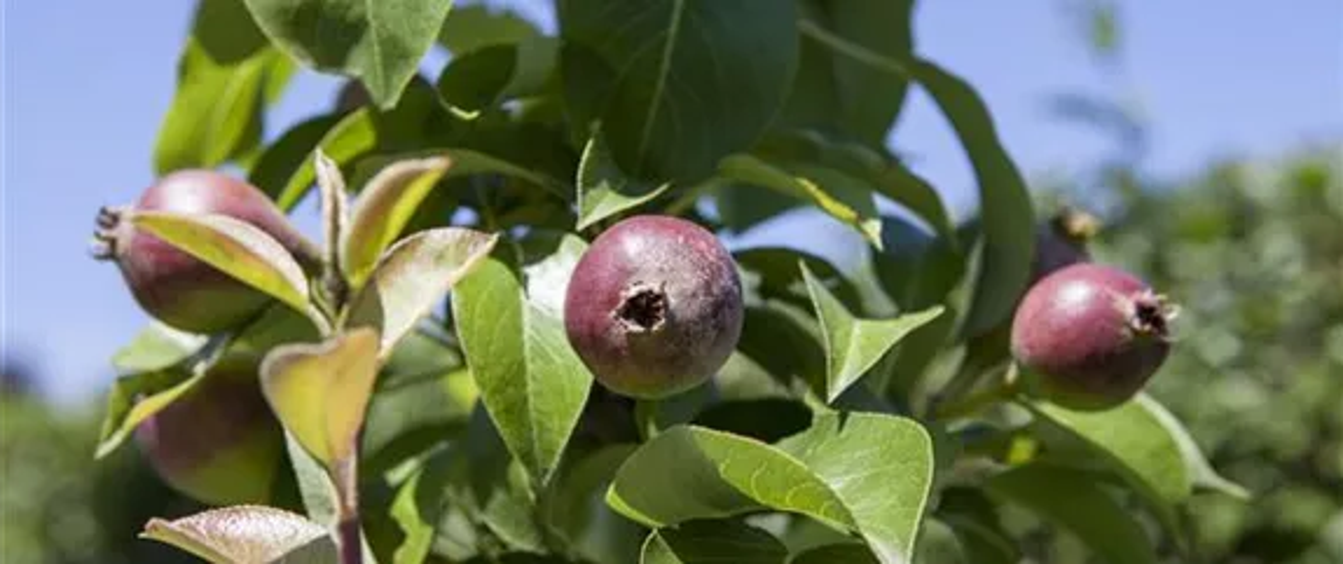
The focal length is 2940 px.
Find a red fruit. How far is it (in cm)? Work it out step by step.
Location: (186, 272)
Opposite edges: (97, 256), (302, 237)
Apparent size = sqrt((302 - 97)^2 + (256 - 237)^2) = 206 px
Actual size ≈ 4.0 cm
Distance = focal length * actual size / apparent size = 2940 * 4.0 / 206 = 57.1 cm
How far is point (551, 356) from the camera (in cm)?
54.8
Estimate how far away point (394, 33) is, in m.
0.546
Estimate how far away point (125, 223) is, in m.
0.572
